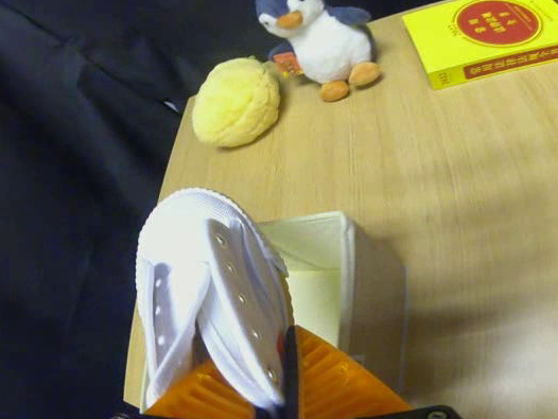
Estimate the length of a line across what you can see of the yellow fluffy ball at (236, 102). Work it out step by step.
True span ≈ 14.9 cm
Edge pixels: (190, 102), (281, 102)
Span in pixels = 281 - 190 = 91 px
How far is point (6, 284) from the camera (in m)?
0.627
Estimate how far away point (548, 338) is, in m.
0.219
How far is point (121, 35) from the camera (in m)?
0.793
